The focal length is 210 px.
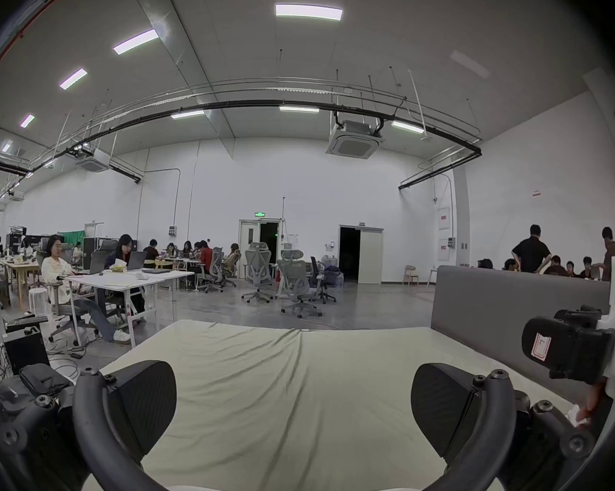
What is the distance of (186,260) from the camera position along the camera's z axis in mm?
4531

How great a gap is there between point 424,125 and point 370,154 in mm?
1385

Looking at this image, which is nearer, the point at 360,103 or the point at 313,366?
the point at 313,366

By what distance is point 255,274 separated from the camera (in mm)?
3993

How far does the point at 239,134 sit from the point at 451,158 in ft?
26.351

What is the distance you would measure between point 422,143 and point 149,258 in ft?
31.160

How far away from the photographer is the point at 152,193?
6.692 m

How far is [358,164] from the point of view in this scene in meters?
7.590

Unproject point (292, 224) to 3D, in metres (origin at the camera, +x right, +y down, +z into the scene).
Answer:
(-0.508, -0.735, 7.269)

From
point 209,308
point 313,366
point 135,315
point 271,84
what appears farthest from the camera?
point 271,84

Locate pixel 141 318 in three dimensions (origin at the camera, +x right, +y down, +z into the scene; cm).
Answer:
(-220.3, 93.9, 210.2)

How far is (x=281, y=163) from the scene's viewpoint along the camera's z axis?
7293 mm

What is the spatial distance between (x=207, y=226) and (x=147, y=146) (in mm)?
4749

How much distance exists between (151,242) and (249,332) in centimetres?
503.2

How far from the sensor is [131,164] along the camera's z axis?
6.539 m

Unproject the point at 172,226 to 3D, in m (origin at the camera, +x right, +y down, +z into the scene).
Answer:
(-5.010, -0.777, 6.747)

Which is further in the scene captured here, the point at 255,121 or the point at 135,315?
the point at 255,121

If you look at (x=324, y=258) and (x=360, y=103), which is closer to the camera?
(x=360, y=103)

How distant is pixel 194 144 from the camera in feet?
22.803

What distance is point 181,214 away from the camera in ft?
22.396

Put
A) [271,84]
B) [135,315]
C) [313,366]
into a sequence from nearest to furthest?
[313,366]
[135,315]
[271,84]

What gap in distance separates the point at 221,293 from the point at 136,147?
305.89 inches

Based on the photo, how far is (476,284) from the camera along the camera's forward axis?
105.4cm
